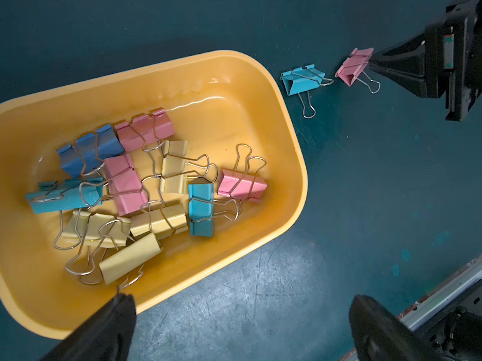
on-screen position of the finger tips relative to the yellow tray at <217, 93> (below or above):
below
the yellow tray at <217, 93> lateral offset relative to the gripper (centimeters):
left by 2.8
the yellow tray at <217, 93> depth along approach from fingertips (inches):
8.1
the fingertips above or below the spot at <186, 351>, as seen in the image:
above
